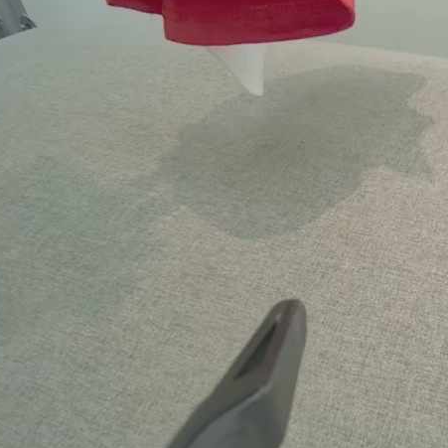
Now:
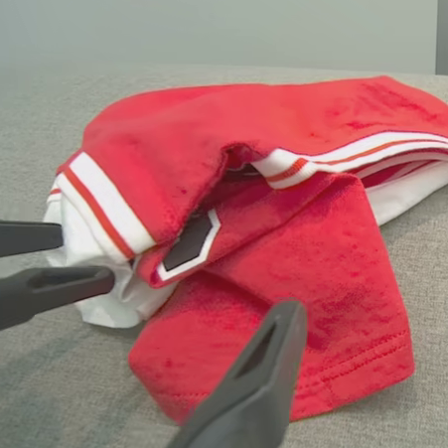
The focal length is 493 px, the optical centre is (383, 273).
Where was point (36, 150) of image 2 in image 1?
[151, 115]
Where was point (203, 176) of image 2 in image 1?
moved
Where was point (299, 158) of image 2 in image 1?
moved
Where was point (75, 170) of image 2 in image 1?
moved
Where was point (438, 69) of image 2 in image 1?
out of view
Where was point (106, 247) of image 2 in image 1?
moved
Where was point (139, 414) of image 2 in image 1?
hidden
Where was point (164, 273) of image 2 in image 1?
moved
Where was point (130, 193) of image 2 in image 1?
moved
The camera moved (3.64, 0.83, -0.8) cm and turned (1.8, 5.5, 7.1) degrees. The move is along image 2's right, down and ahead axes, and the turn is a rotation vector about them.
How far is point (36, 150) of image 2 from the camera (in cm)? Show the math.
Match in image 1: (151, 115)
Lens distortion: too large to triangulate
Depth by eye: about 35.2 cm
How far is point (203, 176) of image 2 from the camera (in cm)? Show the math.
Match in image 1: it moved, so can't triangulate
Depth by eye: about 18.8 cm
